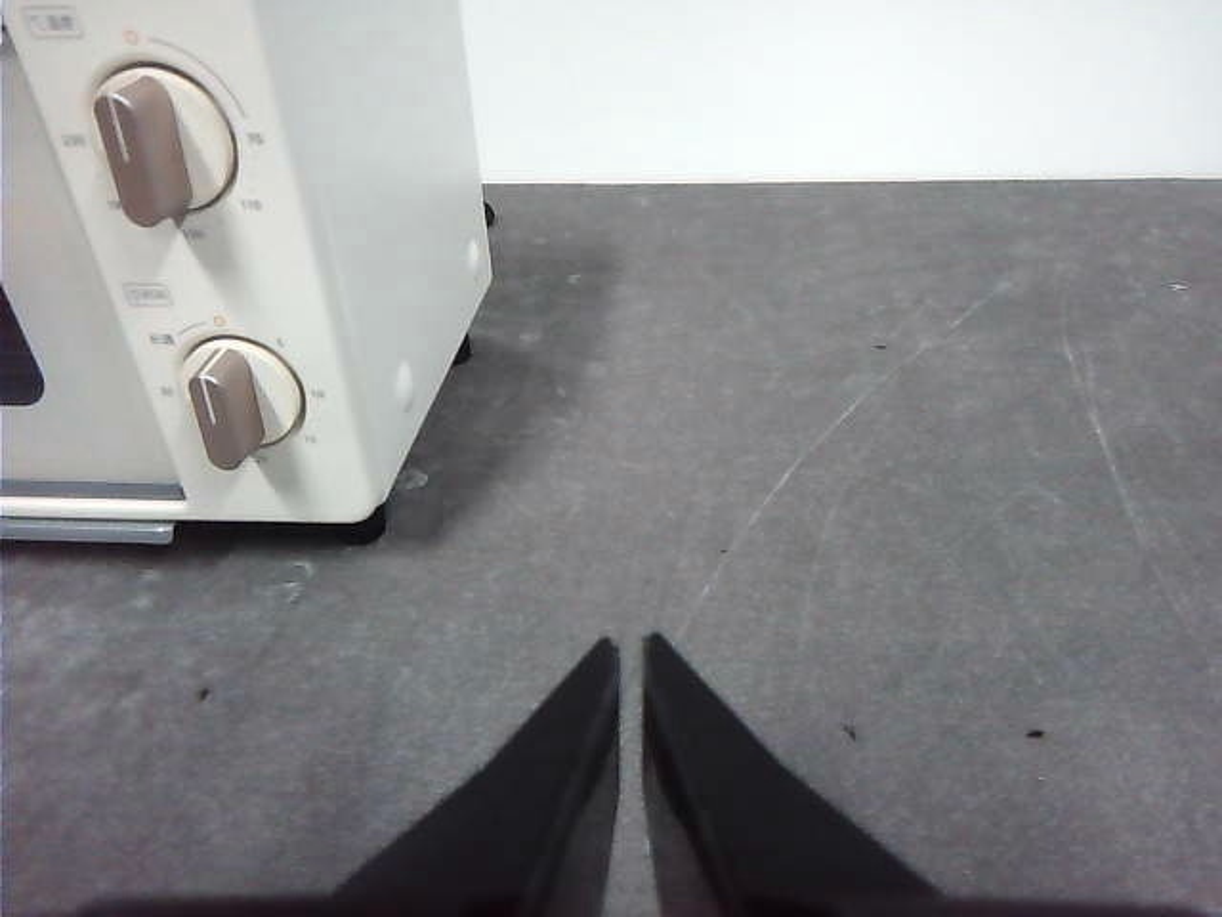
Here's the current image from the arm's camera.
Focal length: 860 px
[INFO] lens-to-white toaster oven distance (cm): 23.8
